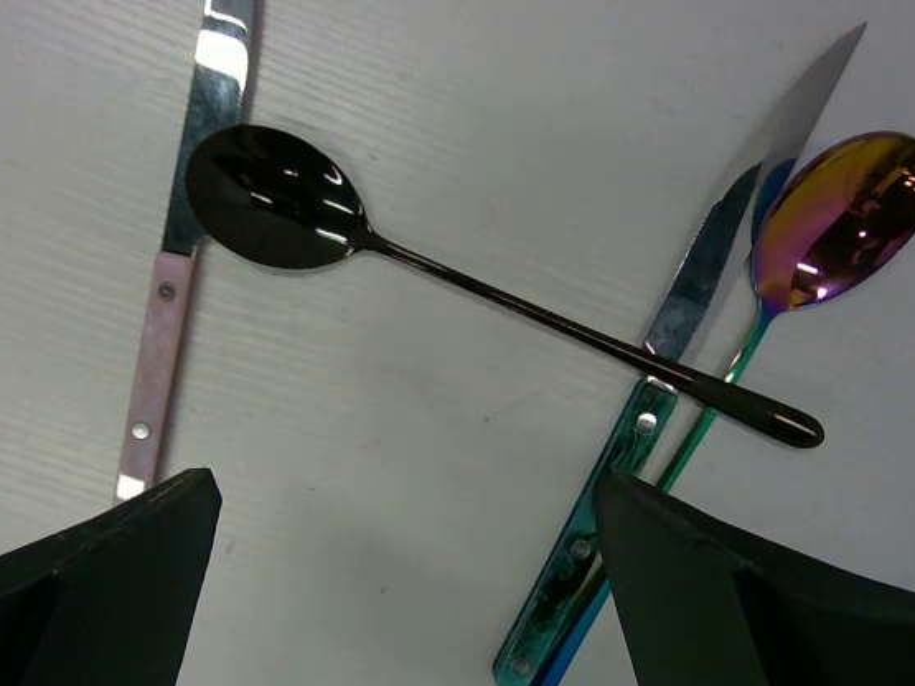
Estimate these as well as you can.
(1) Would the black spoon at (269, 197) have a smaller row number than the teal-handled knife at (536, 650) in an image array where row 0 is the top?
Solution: yes
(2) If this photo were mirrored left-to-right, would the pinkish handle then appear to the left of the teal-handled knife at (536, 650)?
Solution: no
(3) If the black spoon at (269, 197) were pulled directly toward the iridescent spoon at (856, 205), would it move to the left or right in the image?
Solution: right
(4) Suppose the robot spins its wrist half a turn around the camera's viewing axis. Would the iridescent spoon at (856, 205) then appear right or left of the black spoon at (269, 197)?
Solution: left
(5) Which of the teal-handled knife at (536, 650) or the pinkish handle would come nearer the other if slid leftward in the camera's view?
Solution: the teal-handled knife
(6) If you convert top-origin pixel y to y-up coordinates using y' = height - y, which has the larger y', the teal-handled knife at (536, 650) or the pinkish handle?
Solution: the pinkish handle
